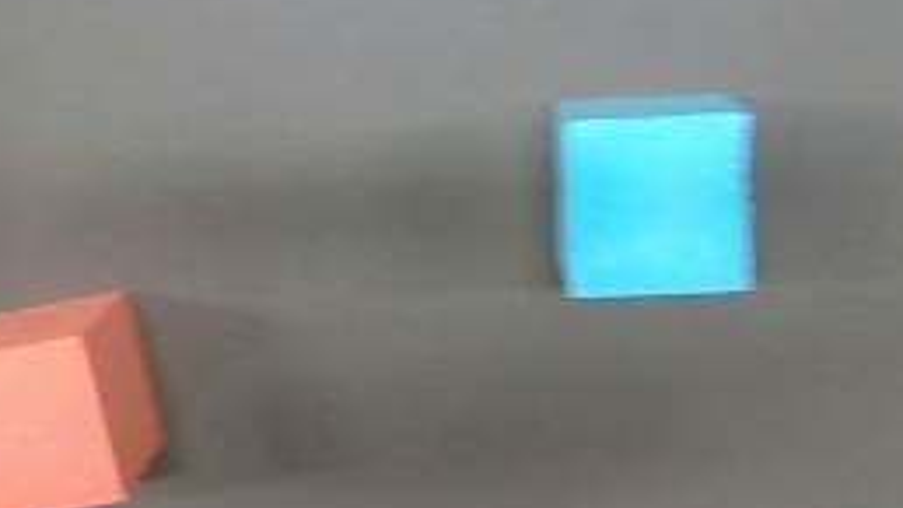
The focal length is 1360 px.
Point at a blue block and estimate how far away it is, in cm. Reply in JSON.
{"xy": [652, 169], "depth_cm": 44.3}
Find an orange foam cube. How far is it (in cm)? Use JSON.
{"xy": [40, 401], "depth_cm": 46.1}
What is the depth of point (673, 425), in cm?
52.4
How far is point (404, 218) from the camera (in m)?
0.507
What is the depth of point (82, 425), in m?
0.463
